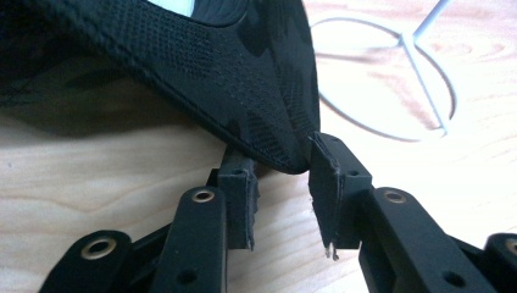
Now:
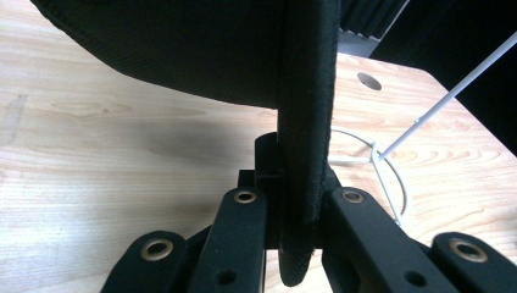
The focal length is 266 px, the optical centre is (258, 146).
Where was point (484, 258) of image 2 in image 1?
on the gripper
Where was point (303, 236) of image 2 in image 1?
on the gripper
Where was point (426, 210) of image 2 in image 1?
[486, 116]
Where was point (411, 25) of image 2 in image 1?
out of view
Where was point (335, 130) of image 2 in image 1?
[349, 17]
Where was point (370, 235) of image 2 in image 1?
on the gripper
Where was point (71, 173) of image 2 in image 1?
out of view
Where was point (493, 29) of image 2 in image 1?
out of view
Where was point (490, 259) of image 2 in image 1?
on the gripper
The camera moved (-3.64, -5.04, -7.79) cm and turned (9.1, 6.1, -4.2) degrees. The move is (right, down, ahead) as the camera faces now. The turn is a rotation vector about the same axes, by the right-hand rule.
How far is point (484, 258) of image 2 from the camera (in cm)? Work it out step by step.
Same point in image 1: it moves with the camera, so can't triangulate
Estimated depth: about 5.5 cm
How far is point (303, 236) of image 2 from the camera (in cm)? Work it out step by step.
Same point in image 1: it moves with the camera, so can't triangulate
Estimated depth: about 7.9 cm
